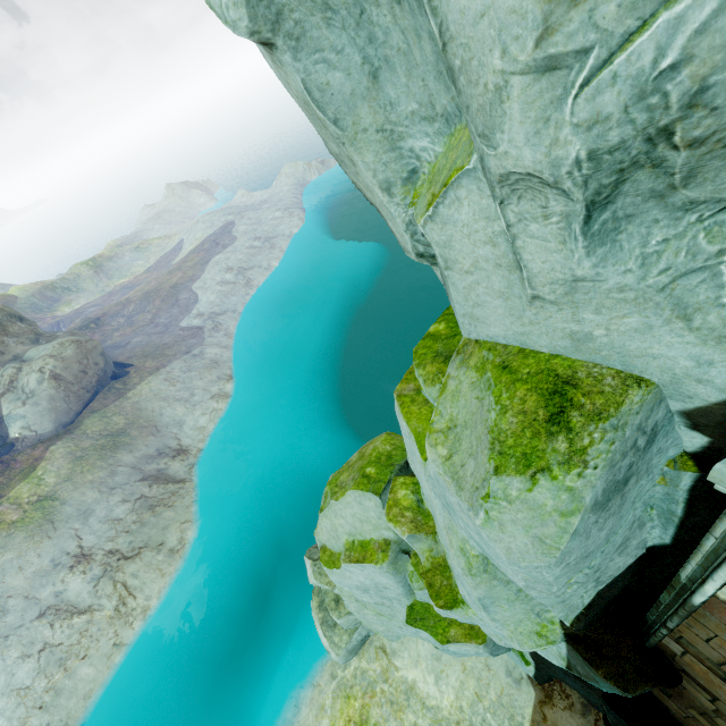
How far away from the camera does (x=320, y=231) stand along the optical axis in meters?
50.2

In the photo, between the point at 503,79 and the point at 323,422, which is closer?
the point at 503,79

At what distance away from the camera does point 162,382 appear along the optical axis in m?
29.7

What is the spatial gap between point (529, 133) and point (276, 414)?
90.3 feet

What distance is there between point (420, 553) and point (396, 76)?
23.0 feet

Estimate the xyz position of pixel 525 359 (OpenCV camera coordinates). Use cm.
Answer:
(135, -3, 301)

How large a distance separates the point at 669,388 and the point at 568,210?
174 cm

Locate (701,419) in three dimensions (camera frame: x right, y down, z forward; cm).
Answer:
(258, 43, 276)

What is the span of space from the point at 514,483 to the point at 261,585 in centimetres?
2419

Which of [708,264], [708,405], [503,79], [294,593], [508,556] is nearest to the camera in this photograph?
[503,79]

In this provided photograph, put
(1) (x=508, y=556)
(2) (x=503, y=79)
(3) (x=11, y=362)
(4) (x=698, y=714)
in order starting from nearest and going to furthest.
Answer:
(2) (x=503, y=79)
(1) (x=508, y=556)
(4) (x=698, y=714)
(3) (x=11, y=362)

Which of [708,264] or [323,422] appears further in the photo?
[323,422]

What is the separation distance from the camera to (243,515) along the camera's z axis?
2300cm

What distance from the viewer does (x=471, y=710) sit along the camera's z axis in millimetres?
10766

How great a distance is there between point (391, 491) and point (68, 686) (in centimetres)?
2252

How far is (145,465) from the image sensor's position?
24.6 meters

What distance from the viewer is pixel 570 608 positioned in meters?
4.45

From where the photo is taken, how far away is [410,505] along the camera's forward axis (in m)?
6.87

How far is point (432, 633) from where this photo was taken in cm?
972

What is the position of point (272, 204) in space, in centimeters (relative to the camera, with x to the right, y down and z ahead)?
(-1371, -2406, 5519)

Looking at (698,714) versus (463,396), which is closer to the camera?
(463,396)

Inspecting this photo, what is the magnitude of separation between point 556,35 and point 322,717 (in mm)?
19076

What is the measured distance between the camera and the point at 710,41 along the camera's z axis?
1073 millimetres
